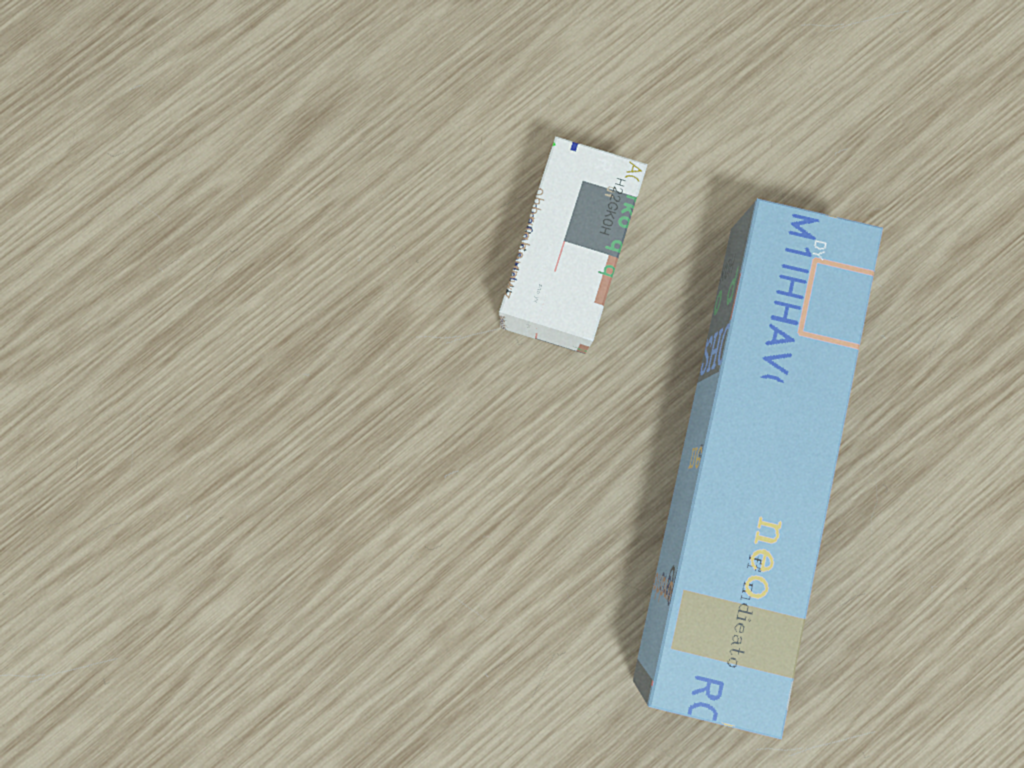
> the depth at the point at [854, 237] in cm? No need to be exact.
30cm
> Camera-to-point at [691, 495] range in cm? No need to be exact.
30cm
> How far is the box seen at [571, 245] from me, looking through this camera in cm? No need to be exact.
31cm
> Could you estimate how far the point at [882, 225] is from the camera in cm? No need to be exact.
34cm
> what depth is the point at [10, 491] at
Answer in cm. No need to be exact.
33cm
